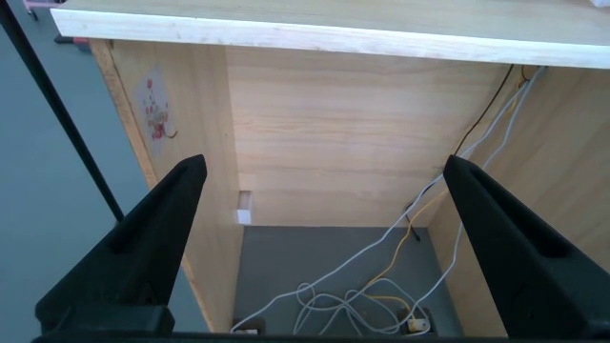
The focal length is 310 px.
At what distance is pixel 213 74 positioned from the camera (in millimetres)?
634

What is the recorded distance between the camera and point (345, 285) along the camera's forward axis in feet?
3.638

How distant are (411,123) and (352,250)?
0.517 m

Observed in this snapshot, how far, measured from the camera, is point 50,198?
127.1 cm

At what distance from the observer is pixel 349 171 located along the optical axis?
1.041 meters

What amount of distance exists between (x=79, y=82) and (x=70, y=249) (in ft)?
3.423

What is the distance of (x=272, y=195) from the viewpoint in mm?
1109

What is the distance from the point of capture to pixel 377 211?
1202mm

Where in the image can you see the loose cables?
[375,279]

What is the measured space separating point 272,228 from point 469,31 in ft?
3.507

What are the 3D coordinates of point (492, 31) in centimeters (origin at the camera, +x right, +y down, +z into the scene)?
(13.5, -10.7, 23.5)

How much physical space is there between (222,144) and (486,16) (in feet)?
1.908

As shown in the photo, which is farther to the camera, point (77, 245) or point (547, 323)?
point (77, 245)

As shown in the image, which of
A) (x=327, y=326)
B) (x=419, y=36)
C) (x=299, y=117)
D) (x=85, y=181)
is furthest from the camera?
(x=85, y=181)

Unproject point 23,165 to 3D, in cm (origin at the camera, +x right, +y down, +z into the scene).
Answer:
(-117.6, -6.0, 136.2)

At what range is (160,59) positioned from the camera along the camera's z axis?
359mm

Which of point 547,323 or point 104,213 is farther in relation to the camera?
point 104,213

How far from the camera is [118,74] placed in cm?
26.6
